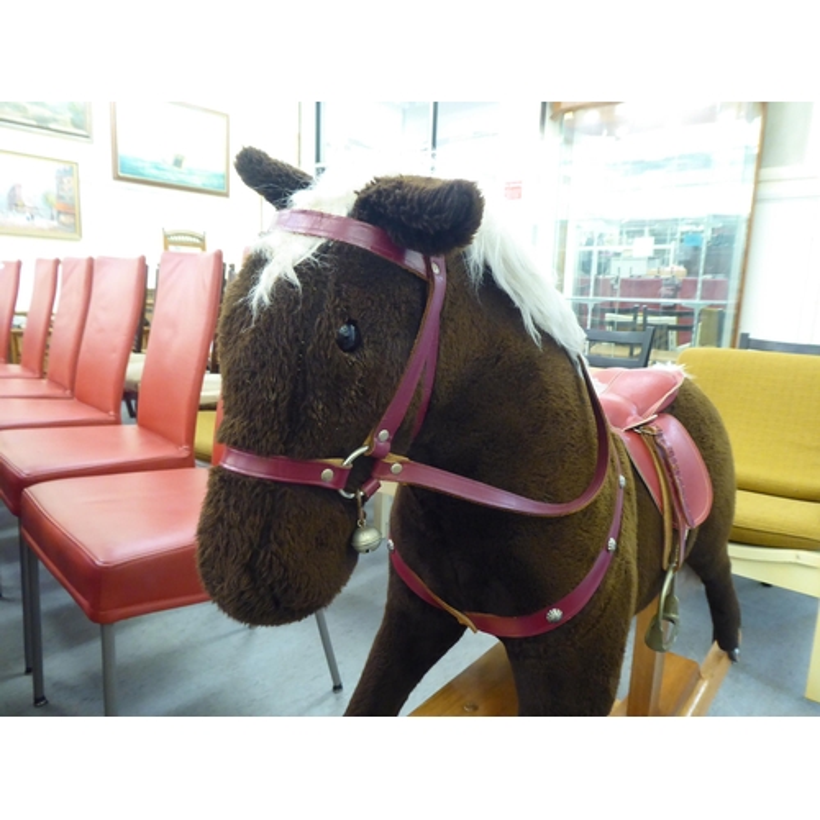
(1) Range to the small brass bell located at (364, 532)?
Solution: About 57.1cm from the camera.
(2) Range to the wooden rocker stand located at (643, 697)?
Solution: About 107.3cm from the camera.
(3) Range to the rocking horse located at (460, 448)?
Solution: About 60.4cm from the camera.
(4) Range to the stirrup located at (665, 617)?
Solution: About 86.1cm from the camera.
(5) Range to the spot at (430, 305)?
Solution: About 54.1cm from the camera.
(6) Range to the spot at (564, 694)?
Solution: About 66.8cm from the camera.
